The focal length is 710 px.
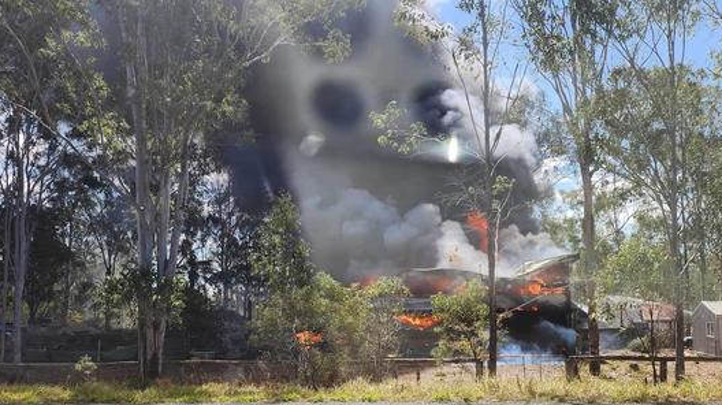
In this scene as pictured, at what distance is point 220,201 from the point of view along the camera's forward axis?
50.9 m

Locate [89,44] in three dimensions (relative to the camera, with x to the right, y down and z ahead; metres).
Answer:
(-7.79, -4.53, 20.50)

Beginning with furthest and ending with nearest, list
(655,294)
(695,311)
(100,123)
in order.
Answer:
(695,311) > (100,123) > (655,294)

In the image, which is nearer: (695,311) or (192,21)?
(192,21)

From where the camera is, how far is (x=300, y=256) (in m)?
17.1

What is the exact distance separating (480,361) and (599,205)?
7.97m

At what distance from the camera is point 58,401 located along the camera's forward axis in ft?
45.0

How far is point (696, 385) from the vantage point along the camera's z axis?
1266 centimetres

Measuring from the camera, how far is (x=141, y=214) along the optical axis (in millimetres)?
20534

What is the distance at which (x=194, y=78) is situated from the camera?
20432mm

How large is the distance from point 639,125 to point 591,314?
511 cm

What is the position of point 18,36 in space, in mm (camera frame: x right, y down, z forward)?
(-10090, -4895, 21078)

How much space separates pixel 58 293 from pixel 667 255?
47.3 m

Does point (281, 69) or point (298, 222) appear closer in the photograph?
point (298, 222)

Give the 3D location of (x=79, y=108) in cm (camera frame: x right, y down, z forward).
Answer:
(-838, -279, 2130)

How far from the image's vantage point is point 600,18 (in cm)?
1636

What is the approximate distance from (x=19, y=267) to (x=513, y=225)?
98.0ft

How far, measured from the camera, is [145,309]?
1874 cm

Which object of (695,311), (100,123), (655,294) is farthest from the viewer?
(695,311)

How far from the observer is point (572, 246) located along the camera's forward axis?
3463 cm

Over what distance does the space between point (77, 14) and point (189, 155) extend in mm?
5667

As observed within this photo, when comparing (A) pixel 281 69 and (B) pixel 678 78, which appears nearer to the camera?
(B) pixel 678 78

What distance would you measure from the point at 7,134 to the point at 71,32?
57.9 feet
